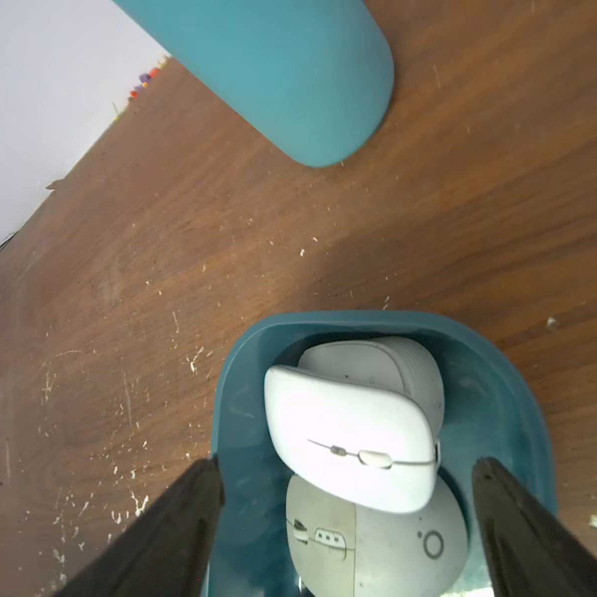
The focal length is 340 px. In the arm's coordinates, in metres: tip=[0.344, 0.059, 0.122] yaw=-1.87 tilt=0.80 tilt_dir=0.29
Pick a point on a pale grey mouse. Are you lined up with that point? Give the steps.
Pale grey mouse: at (378, 543)
Going straight down, the gripper lands at: (407, 439)
Error right in the image: about -0.022 m
Error up in the image: about -0.051 m
Image right, in the arm's axes = (cos(yaw), sin(yaw)) = (cos(-1.87), sin(-1.87)) = (-0.295, -0.956)
Image up, in the arm's axes = (-sin(yaw), cos(yaw)) = (0.956, -0.295)
Move = error right * image right + error up * image up = -0.022 * (-0.295, -0.956) + (-0.051) * (0.956, -0.295) = (-0.042, 0.036) m
Goal = tip + move = (0.344, 0.059) + (-0.042, 0.036) = (0.302, 0.095) m
Length of the move = sqrt((-0.042)^2 + 0.036^2) = 0.055 m
Lined up (within 0.02 m)? 0.055 >= 0.02, so no
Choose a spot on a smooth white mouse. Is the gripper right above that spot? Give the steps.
Smooth white mouse: at (352, 439)
Going straight down, the gripper lands at: (407, 439)
Error right in the image: about -0.025 m
Error up in the image: about -0.003 m
Image right, in the arm's axes = (cos(yaw), sin(yaw)) = (cos(-1.87), sin(-1.87)) = (-0.295, -0.956)
Image up, in the arm's axes = (-sin(yaw), cos(yaw)) = (0.956, -0.295)
Move = error right * image right + error up * image up = -0.025 * (-0.295, -0.956) + (-0.003) * (0.956, -0.295) = (0.005, 0.025) m
Goal = tip + move = (0.344, 0.059) + (0.005, 0.025) = (0.349, 0.084) m
Length of the move = sqrt(0.005^2 + 0.025^2) = 0.025 m
Lined up (within 0.02 m)? 0.025 >= 0.02, so no
